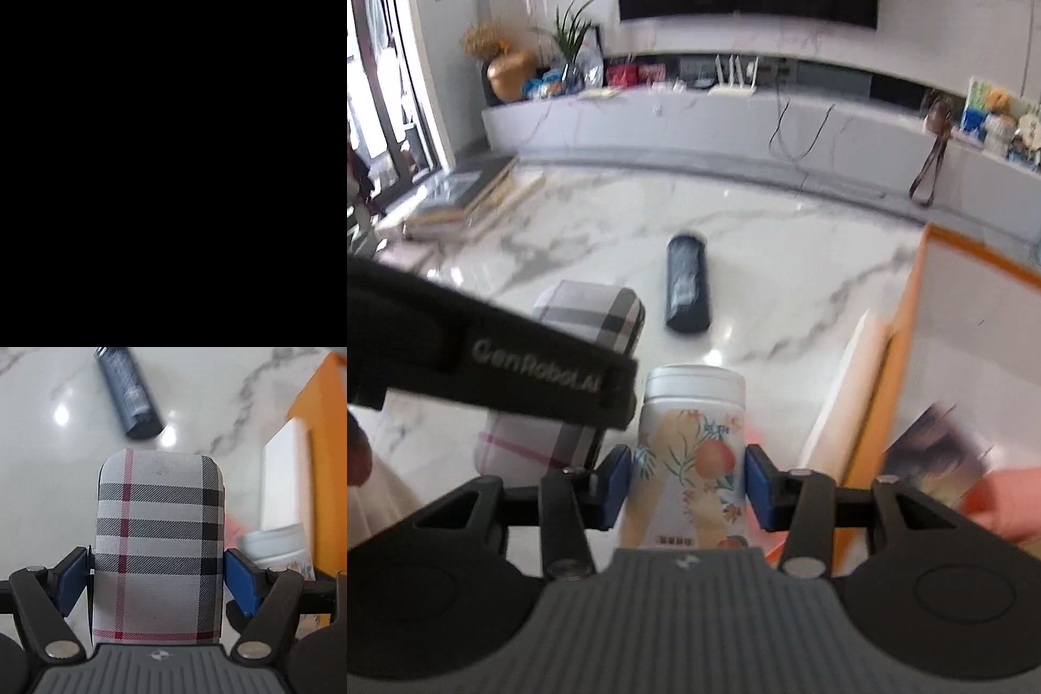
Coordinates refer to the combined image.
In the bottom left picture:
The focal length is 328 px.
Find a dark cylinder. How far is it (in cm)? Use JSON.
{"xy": [128, 390], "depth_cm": 32.0}
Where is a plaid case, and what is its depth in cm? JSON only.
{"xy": [158, 547], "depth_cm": 13.1}
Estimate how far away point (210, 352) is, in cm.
43.0
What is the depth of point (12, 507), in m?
0.27
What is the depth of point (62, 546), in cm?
26.1
